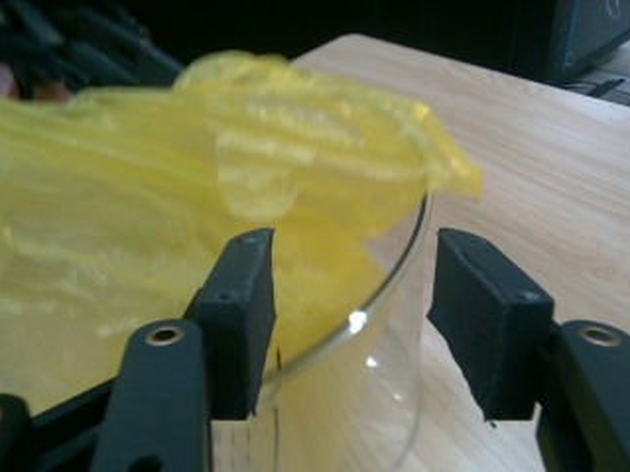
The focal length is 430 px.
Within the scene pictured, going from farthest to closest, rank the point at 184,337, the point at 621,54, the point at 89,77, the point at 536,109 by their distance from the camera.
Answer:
the point at 621,54, the point at 536,109, the point at 89,77, the point at 184,337

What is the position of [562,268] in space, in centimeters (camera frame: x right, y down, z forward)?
(16.7, 2.2, 28.5)

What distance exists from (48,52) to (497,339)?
0.730 ft

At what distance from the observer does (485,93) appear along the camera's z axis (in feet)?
1.510

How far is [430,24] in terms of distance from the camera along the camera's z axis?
1.420m

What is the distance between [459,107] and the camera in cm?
45.3

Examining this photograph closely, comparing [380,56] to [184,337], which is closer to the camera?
[184,337]

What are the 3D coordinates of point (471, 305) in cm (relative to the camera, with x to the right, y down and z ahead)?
(3.0, 1.3, 8.1)

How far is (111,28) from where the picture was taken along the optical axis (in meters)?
0.246

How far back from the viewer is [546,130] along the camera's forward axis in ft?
1.288

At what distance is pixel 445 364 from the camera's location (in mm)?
257

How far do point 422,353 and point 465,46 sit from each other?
1401 mm

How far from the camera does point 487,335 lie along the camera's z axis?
0.245ft

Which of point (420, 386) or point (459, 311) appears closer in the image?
point (459, 311)

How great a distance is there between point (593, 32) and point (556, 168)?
1.425m

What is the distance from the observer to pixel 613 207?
311mm

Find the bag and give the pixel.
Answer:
[101, 168]

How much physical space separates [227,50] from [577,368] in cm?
126.2
